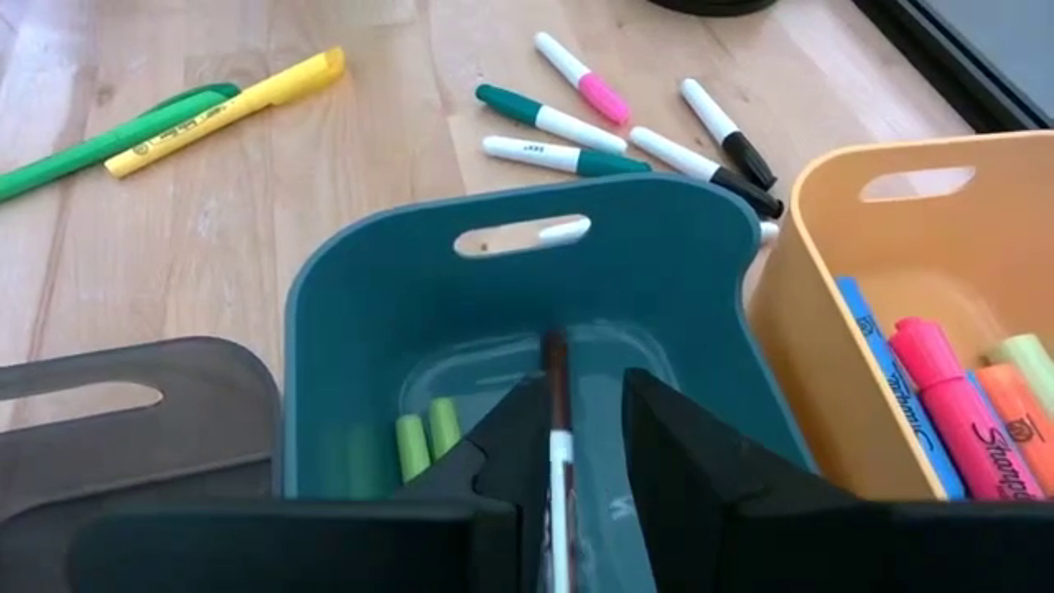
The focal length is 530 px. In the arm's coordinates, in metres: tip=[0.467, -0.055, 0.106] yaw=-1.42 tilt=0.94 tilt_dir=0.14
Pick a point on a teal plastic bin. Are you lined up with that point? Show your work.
Teal plastic bin: at (513, 322)
Going straight down, the gripper lands at: (552, 507)
Gap right in the picture ≈ -0.016 m
Gap up in the picture ≈ 0.069 m
Picture right, in the arm's axes = (cos(yaw), sin(yaw)) = (cos(-1.42), sin(-1.42)) = (0.150, -0.989)
Picture up, in the arm's axes = (-sin(yaw), cos(yaw)) = (0.989, 0.150)
Move = gap right × picture right + gap up × picture up = -0.016 × (0.150, -0.989) + 0.069 × (0.989, 0.150) = (0.066, 0.026) m
Target = tip + move = (0.467, -0.055) + (0.066, 0.026) = (0.533, -0.029) m
Distance to move = √(0.066² + 0.026²) = 0.071 m
Lined up (within 0.02 m)? 0.071 ≥ 0.02, so no
